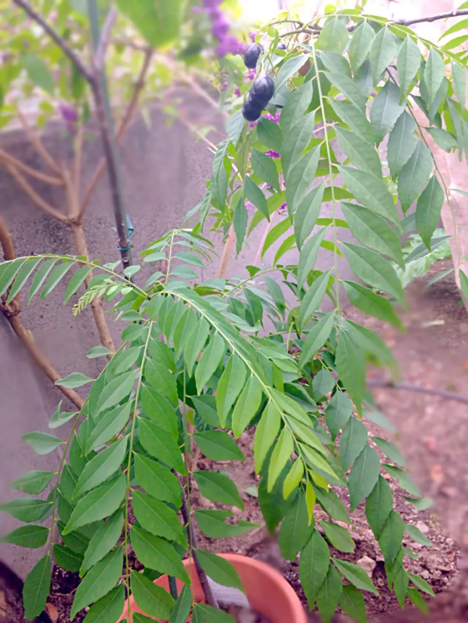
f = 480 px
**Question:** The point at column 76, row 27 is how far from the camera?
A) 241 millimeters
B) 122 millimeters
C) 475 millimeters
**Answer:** B

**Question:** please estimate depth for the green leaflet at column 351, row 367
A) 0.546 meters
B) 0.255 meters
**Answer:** B

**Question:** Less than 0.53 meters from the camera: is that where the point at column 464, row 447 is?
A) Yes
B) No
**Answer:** A

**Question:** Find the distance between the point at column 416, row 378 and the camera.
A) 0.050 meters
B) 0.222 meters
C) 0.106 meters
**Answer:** B

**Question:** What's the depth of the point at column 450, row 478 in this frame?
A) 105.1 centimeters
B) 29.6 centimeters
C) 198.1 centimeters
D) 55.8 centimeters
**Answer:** B

